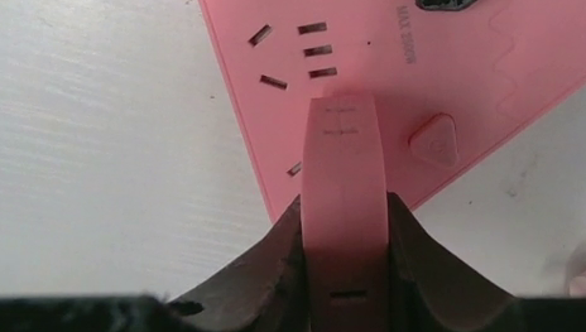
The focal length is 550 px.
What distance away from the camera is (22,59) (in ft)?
0.612

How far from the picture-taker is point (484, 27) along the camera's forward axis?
0.139 m

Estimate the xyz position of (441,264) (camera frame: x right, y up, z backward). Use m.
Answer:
(0.025, -0.017, -0.091)

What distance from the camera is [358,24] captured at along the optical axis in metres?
0.142

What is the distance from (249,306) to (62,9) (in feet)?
0.459

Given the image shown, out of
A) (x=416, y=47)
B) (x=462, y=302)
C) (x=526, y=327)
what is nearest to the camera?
(x=526, y=327)

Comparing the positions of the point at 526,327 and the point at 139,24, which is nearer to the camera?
the point at 526,327

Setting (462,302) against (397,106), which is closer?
(462,302)

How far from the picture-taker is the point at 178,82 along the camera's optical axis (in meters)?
0.188

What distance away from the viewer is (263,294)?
81mm

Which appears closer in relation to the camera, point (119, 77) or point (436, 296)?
point (436, 296)

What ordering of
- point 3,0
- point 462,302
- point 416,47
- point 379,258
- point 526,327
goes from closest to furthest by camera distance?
point 526,327, point 462,302, point 379,258, point 416,47, point 3,0

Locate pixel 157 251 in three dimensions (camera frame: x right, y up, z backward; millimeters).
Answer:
(-52, -33, -221)

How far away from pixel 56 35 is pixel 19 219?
0.245ft

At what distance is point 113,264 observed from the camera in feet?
0.737

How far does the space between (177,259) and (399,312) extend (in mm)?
140

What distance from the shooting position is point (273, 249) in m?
0.102

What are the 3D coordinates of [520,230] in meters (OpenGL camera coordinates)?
(0.091, -0.026, -0.210)

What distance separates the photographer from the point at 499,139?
0.156 metres

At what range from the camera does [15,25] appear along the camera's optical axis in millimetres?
182

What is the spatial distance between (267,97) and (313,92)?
1.4cm

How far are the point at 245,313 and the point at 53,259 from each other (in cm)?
17.6

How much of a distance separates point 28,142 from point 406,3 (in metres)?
0.140
